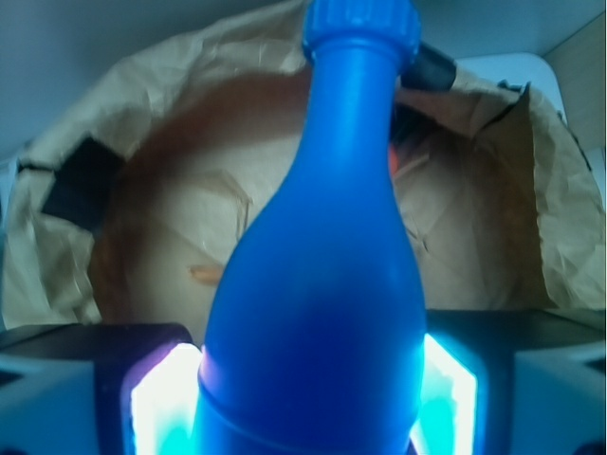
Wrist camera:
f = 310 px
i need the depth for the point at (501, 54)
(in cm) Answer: Approximately 19.3 centimeters.
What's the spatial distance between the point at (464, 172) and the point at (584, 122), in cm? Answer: Approximately 8.5 centimeters.
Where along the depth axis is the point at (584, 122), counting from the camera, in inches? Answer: Approximately 7.0 inches.
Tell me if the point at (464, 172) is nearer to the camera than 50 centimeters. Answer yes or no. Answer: Yes.
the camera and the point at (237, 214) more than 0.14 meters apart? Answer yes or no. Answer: Yes.
